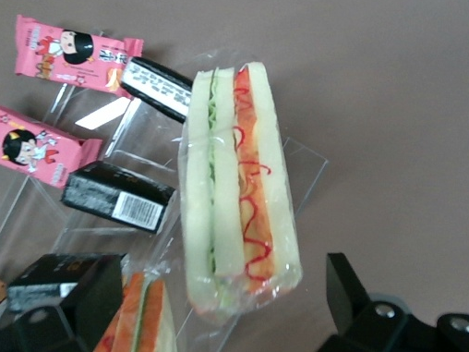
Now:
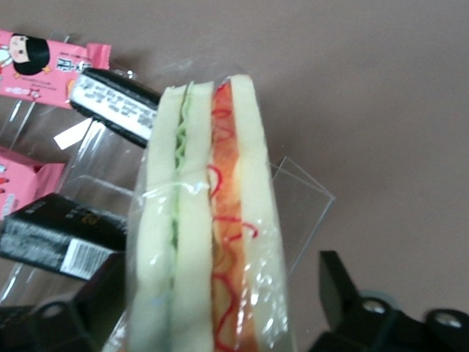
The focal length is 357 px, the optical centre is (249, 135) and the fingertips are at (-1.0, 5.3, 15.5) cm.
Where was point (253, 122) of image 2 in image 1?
[266, 97]
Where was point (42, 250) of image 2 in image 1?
[98, 200]
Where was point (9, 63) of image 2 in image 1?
[60, 54]
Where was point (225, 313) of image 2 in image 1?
[250, 219]
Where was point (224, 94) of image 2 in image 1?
[243, 77]
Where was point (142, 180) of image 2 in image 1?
[185, 136]
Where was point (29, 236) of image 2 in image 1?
[87, 188]
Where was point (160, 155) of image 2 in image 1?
[197, 119]
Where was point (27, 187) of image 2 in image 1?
[73, 157]
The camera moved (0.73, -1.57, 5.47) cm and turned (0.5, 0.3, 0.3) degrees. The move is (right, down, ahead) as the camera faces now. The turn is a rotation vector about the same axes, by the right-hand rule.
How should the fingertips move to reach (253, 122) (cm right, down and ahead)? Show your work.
In image 1: (266, 97)
Lens distortion: small
Corrected for the turn = (266, 97) rotated by (-0.5, -0.3, -0.3) degrees = (264, 100)
Shift in y = 100 - 122 = -22 px
Pixels from centre = 100 - 135 = -35 px
Depth = (focal length · move down - pixels from centre · move ahead) / shift = (357 · (-1.57) - (-35) · 5.47) / (-22) = (-560.49 - (-191.45)) / (-22) = -369.04 / (-22) = 16.8 cm
Right of the camera = (x - centre x) · depth / focal length = (253 - 249) · 16.8 / 357 = 0.2 cm
Down from the camera = (y - centre y) · depth / focal length = (122 - 135) · 16.8 / 357 = -0.6 cm
Offset = (right, down, depth) - fingertips = (0.2, -0.6, 16.8) - (-1.0, 5.3, 15.5) = (1.2, -5.9, 1.3) cm
If I closed now, would that point be between the fingertips? no
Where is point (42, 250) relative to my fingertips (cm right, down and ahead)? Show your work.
In image 1: (98, 200)
Lens distortion: small
Corrected for the turn = (98, 200) rotated by (-0.5, -0.3, -0.3) degrees = (96, 204)
Shift in x = 96 - 42 = 54 px
Pixels from centre = 96 - 249 = -153 px
Depth = (focal length · move right - pixels from centre · move ahead) / shift = (357 · 0.73 - (-153) · 5.47) / 54 = (260.61 - (-836.91)) / 54 = 1097.52 / 54 = 20.3 cm
Right of the camera ≈ -11.9 cm
Down from the camera ≈ 6.7 cm
Offset = (right, down, depth) - fingertips = (-11.9, 6.7, 20.3) - (-1.0, 5.3, 15.5) = (-10.9, 1.4, 4.8) cm
If I closed now, would that point be between the fingertips? no
